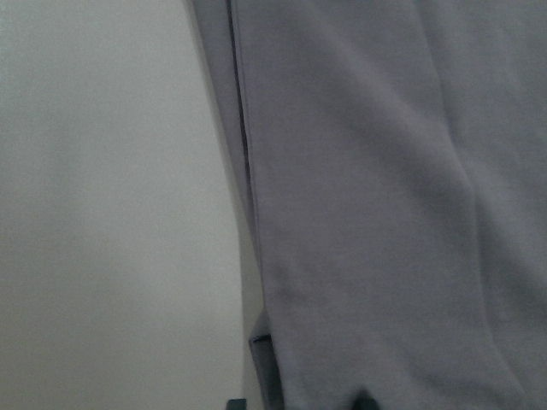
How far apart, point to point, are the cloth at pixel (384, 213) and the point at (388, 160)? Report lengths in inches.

1.1 in.

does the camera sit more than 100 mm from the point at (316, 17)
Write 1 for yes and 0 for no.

1

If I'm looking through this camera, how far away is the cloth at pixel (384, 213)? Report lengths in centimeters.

20.0 cm.

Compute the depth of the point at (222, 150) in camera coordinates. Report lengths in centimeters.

20.2 cm.

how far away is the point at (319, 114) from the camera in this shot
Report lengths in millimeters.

207 mm.

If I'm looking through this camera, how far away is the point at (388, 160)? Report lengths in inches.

8.0 in.

